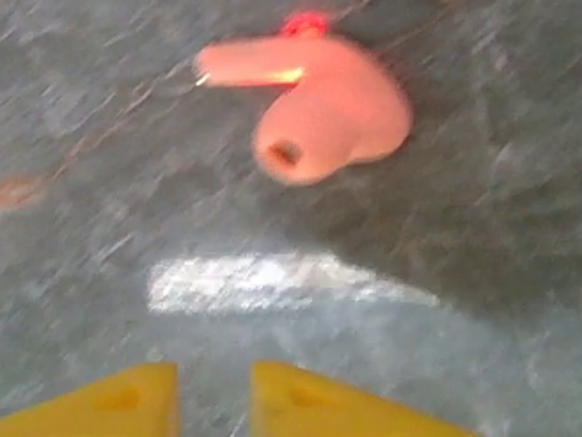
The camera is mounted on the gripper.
What depth does the camera see the surface at (497, 206) at? [inches] That's 4.1 in.
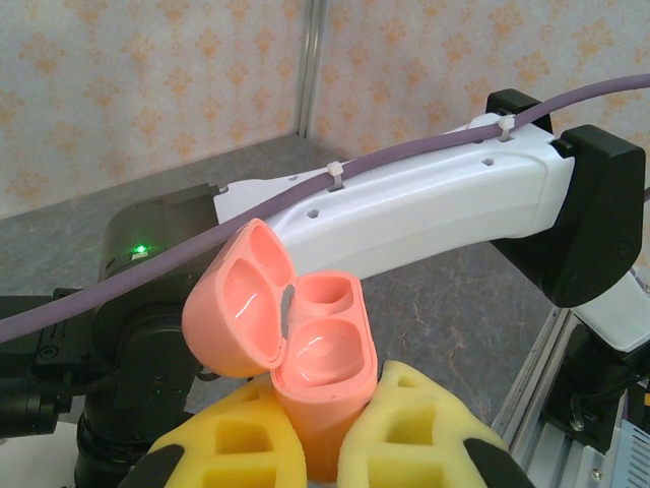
What depth does the camera see the surface at (255, 127) at? [inches] That's 37.3 in.
